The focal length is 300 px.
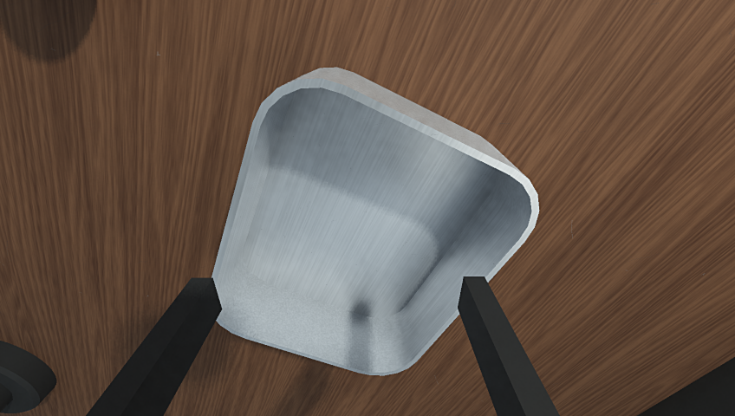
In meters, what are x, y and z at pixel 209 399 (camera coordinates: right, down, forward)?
(-0.160, 0.194, 0.303)

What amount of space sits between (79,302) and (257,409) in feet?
0.623

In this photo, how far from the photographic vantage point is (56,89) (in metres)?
0.157

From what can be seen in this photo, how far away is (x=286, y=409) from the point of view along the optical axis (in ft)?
1.009

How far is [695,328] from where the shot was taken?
231mm

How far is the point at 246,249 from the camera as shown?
202mm

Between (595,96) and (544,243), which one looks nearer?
(595,96)

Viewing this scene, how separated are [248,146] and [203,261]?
131 millimetres

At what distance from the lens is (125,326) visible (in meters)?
0.250

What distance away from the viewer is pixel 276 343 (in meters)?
0.183

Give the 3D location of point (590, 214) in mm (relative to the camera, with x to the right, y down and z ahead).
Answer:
(138, 4, 185)

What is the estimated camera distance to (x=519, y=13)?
0.135 meters

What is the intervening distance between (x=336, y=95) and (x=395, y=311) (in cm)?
16.0

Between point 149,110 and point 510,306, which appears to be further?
point 510,306

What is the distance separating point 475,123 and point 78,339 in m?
0.362

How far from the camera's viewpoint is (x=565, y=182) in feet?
0.573

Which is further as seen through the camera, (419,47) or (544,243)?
(544,243)
